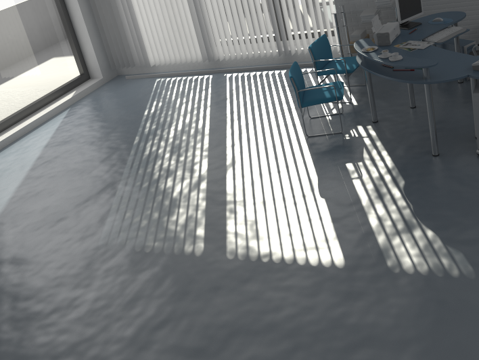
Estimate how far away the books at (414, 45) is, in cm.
610.1
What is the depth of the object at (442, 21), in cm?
669.4
